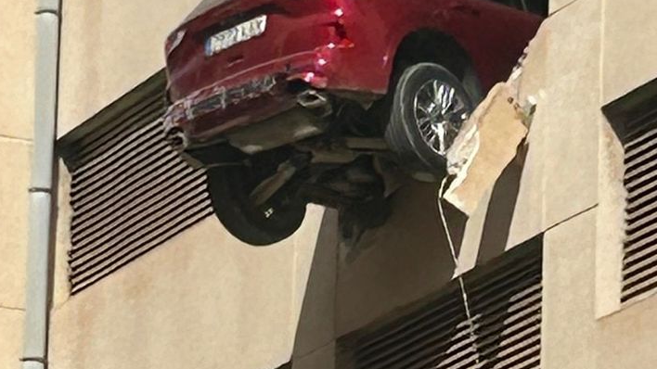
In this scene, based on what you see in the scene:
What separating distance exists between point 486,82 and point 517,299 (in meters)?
1.32

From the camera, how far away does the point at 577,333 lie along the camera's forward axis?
19029 millimetres

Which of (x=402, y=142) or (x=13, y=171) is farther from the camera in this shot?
(x=13, y=171)

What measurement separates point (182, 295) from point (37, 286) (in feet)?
7.73

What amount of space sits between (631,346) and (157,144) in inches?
277

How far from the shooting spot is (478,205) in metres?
20.1

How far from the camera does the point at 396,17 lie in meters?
19.6

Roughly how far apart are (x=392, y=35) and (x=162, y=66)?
195 inches

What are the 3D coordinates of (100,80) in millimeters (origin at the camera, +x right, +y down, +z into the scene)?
(-1717, -787, 25397)

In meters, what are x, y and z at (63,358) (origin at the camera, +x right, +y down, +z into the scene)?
(-1.98, 1.30, 25.16)

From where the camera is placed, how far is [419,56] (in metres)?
19.9

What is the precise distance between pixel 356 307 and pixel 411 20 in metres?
2.37

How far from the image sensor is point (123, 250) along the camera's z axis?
980 inches

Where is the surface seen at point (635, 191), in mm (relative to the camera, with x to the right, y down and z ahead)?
(1746, 39, 19224)

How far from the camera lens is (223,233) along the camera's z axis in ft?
76.1

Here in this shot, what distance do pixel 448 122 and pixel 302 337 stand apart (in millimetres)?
2620

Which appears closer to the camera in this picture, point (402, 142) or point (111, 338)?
point (402, 142)

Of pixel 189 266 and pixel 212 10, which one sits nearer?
pixel 212 10

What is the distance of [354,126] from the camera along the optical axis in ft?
64.6

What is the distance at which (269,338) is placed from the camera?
22.3 metres

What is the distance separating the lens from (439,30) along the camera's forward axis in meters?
20.0
